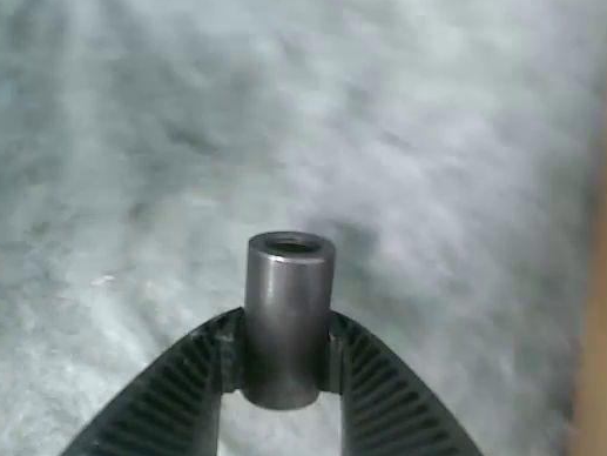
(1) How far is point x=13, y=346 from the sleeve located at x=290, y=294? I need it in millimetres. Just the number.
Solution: 94
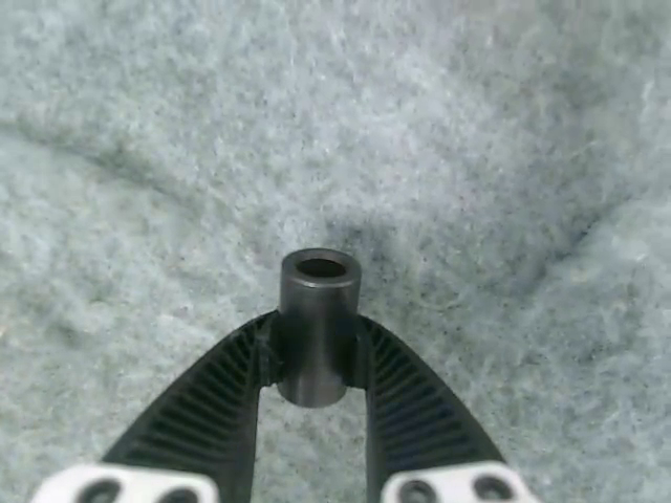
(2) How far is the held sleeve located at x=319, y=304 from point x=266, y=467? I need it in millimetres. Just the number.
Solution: 61
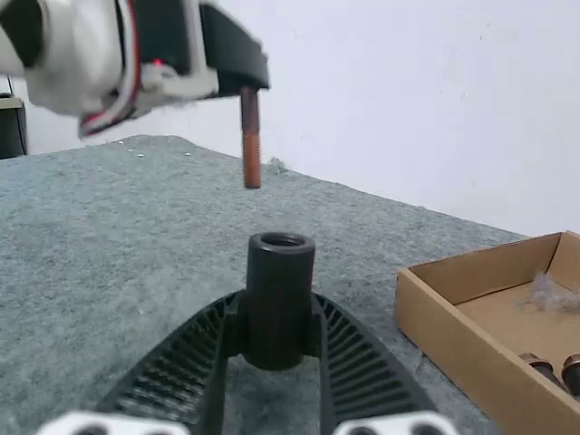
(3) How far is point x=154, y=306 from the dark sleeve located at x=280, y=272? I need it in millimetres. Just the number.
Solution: 174
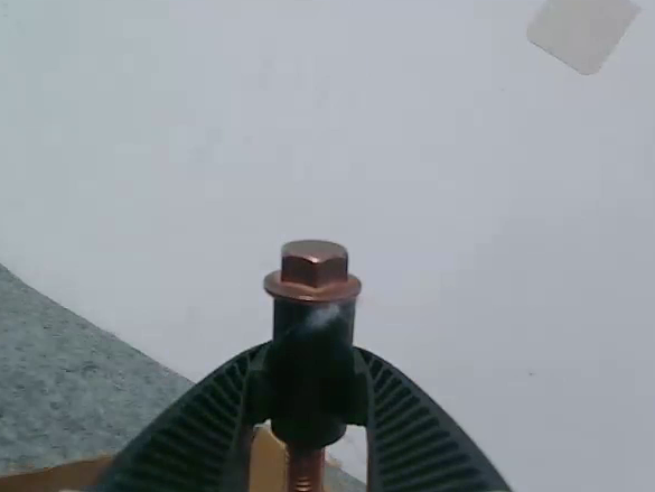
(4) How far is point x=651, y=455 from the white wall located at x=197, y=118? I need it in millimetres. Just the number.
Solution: 453
